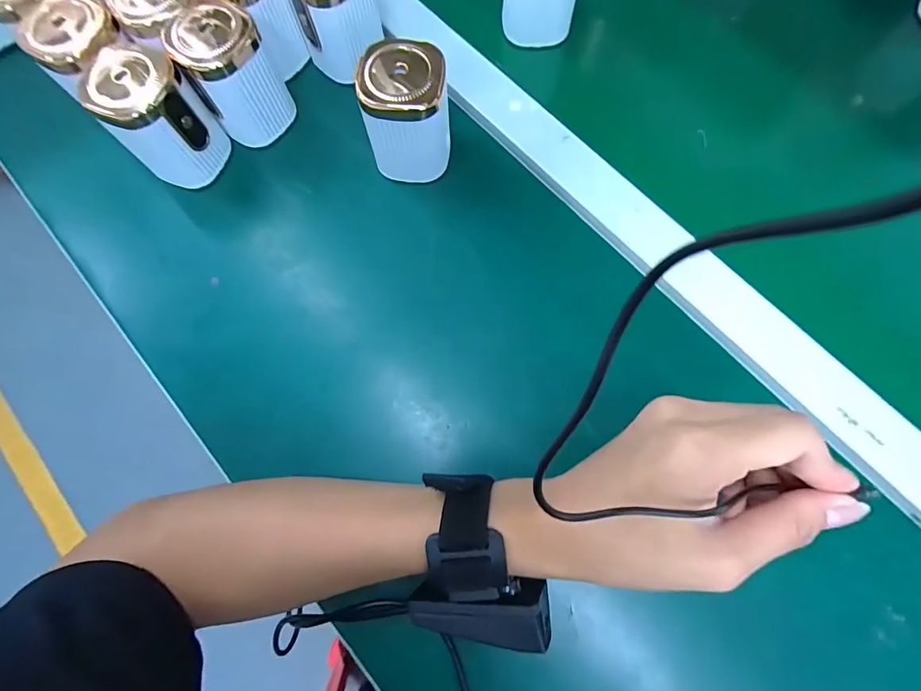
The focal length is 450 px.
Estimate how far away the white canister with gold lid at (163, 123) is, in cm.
30.9
